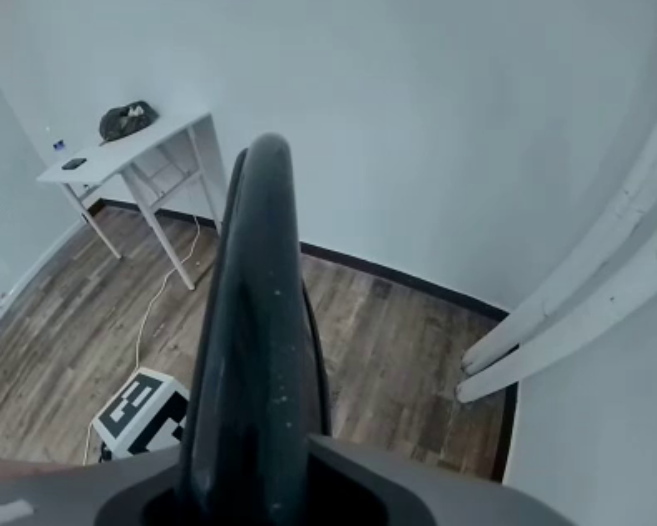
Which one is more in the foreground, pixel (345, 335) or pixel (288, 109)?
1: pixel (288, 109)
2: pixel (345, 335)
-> 1
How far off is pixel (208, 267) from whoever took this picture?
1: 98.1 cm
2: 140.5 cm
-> 2
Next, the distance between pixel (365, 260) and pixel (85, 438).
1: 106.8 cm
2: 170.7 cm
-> 2
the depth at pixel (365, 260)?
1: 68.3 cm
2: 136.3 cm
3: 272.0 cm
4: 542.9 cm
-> 2
